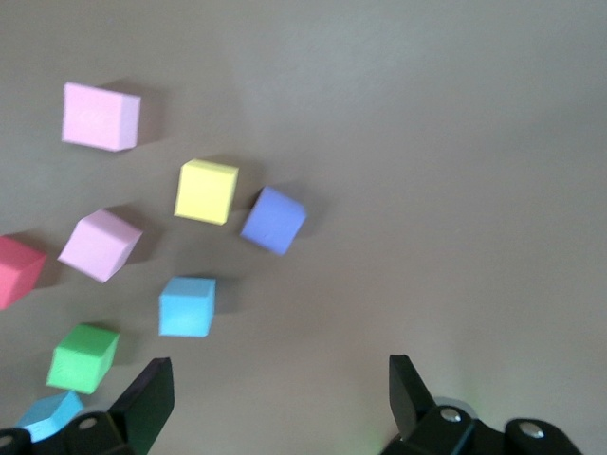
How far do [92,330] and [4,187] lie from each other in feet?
0.748

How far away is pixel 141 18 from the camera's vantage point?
435 mm

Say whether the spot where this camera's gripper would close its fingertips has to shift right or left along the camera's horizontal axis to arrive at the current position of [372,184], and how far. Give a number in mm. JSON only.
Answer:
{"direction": "right", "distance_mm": 104}

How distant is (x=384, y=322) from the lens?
58.2 centimetres

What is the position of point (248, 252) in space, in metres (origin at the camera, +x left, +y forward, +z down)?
(0.083, 0.530, 0.034)

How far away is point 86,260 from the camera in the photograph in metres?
0.454

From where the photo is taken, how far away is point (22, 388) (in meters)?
0.564

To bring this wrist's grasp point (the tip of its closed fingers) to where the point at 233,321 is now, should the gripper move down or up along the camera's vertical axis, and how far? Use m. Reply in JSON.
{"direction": "down", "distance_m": 0.082}

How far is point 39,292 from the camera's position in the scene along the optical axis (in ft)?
1.712

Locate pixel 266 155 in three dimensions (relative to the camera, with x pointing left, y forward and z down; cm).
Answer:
(5.2, 49.3, -9.8)

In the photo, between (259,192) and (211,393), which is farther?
(211,393)

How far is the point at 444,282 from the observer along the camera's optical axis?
570 millimetres

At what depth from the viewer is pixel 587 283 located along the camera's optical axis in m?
0.591

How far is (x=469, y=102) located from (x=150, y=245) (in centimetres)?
48.1

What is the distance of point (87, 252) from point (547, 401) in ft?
2.589

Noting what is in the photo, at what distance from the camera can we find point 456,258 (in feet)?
1.834

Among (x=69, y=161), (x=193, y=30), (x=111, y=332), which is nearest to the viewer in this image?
(x=193, y=30)

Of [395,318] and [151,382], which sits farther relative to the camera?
[395,318]

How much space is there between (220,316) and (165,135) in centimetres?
27.2

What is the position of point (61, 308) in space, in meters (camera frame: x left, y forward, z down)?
(0.358, 0.532, 0.117)

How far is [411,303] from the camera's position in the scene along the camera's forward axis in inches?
22.67

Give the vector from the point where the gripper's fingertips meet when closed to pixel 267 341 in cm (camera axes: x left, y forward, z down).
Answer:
(4.8, 41.1, 11.7)

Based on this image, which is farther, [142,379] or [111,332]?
[111,332]

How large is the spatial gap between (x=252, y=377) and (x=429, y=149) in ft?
1.455

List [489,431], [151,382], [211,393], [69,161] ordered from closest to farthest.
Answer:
[489,431] < [151,382] < [69,161] < [211,393]

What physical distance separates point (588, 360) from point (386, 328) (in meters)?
0.377

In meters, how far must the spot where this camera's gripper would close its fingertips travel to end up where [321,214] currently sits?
0.369
